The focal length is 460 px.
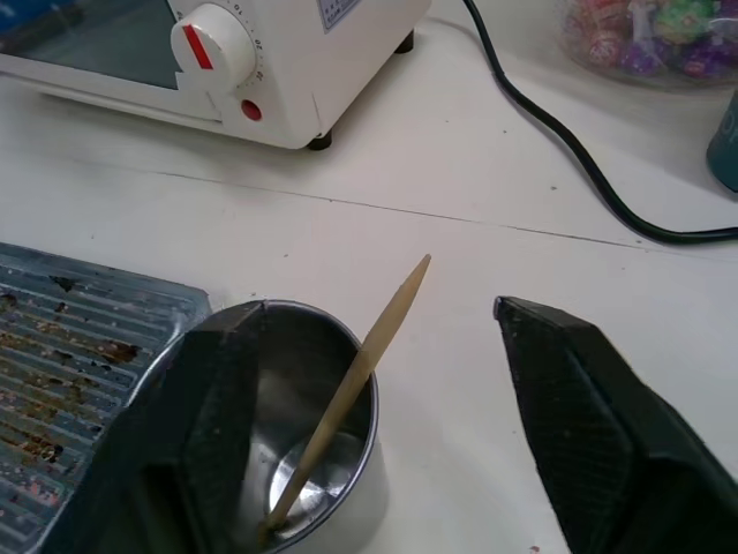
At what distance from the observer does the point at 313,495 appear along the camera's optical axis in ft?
0.564

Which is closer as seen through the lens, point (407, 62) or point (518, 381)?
point (518, 381)

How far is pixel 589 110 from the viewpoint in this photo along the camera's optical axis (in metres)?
0.300

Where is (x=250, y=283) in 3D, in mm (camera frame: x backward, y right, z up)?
(-247, -60, -4)

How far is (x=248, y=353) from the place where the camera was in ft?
0.271

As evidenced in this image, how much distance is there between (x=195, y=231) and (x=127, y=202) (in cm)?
7.2

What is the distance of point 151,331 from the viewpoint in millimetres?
212

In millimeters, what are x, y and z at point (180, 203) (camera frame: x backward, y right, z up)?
(-306, -123, 49)

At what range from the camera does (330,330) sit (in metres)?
0.145

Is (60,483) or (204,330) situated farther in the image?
(60,483)

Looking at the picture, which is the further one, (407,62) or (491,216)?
(407,62)

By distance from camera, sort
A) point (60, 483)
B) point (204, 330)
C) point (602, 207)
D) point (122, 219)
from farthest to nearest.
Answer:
point (122, 219), point (602, 207), point (60, 483), point (204, 330)

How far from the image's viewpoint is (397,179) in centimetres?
28.8

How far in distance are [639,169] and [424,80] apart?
0.551 feet

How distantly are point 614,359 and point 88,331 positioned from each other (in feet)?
0.744

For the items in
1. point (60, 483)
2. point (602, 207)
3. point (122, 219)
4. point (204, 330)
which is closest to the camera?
point (204, 330)

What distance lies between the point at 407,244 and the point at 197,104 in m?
0.158

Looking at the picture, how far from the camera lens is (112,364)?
204 mm

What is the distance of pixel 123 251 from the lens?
281mm

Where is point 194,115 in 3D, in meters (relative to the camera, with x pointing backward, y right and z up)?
(-0.290, -0.108, 0.103)

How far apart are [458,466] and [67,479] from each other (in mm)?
150

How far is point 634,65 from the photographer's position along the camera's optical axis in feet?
1.011
